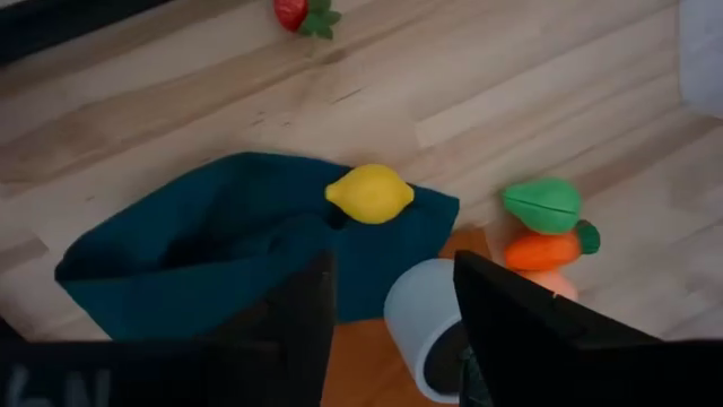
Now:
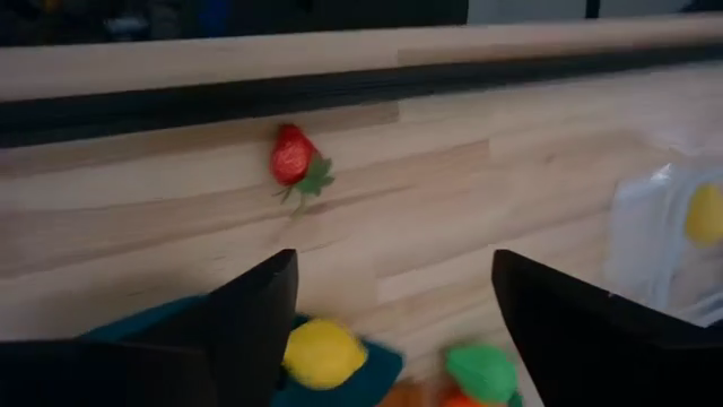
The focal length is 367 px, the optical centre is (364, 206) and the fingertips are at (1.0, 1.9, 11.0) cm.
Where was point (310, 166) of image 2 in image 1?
[311, 2]
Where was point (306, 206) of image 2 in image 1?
[323, 54]
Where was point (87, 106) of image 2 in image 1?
out of view
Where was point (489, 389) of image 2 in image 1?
[550, 217]
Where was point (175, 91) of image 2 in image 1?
out of view
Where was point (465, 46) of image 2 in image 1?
out of view
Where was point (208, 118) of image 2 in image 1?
out of view
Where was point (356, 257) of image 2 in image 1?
[386, 102]
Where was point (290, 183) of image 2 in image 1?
[298, 26]
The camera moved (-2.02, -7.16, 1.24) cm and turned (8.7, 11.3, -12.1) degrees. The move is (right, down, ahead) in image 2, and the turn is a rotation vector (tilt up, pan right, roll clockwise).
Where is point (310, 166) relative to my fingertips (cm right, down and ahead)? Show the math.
Match in image 1: (311, 2)
Lens distortion: small
Corrected for the turn = (311, 2) rotated by (-8.7, -11.3, 12.1) degrees = (279, 50)
Parallax in y = 50 - 166 = -116 px
Pixels from centre = 50 - 206 = -156 px
Depth = (focal length * move down - pixels from centre * move ahead) / parallax = (367 * (-7.16) - (-156) * 1.24) / (-116) = (-2627.72 - (-193.44)) / (-116) = -2434.28 / (-116) = 21.0 cm
Right of the camera = (x - centre x) * depth / focal length = (310 - 364) * 21.0 / 367 = -3.1 cm
Down from the camera = (y - centre y) * depth / focal length = (166 - 206) * 21.0 / 367 = -2.3 cm
From the fingertips = (right, down, depth) - fingertips = (-3.1, -2.3, 21.0) - (1.0, 1.9, 11.0) = (-4.1, -4.2, 10.0) cm
Between the fingers? no
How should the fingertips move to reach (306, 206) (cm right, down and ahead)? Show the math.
Match in image 1: (323, 54)
Lens distortion: small
Corrected for the turn = (323, 54) rotated by (-8.7, -11.3, 12.1) degrees = (279, 99)
Parallax in y = 99 - 206 = -107 px
Pixels from centre = 99 - 206 = -107 px
Depth = (focal length * move down - pixels from centre * move ahead) / parallax = (367 * (-7.16) - (-107) * 1.24) / (-107) = (-2627.72 - (-132.68)) / (-107) = -2495.04 / (-107) = 23.3 cm
Right of the camera = (x - centre x) * depth / focal length = (306 - 364) * 23.3 / 367 = -3.7 cm
Down from the camera = (y - centre y) * depth / focal length = (206 - 206) * 23.3 / 367 = 0.0 cm
From the fingertips = (right, down, depth) - fingertips = (-3.7, 0.0, 23.3) - (1.0, 1.9, 11.0) = (-4.7, -1.9, 12.3) cm
Between the fingers? no
